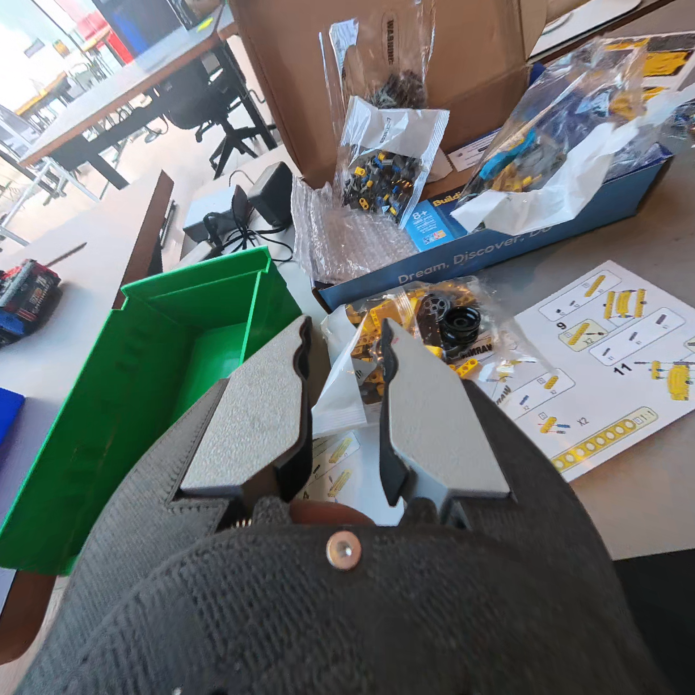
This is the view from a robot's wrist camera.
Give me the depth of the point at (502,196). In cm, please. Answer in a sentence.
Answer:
Along the camera's viewing axis, the point at (502,196) is 23.1 cm out.
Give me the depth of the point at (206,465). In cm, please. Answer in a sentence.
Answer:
Along the camera's viewing axis, the point at (206,465) is 6.8 cm out.
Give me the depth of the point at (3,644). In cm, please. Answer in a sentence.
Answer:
Along the camera's viewing axis, the point at (3,644) is 22.8 cm out.
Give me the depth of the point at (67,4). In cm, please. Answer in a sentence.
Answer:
Along the camera's viewing axis, the point at (67,4) is 280.5 cm out.
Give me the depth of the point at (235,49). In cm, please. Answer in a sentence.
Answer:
Along the camera's viewing axis, the point at (235,49) is 260.5 cm out.
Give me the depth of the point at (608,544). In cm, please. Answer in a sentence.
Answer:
Along the camera's viewing axis, the point at (608,544) is 18.8 cm out.
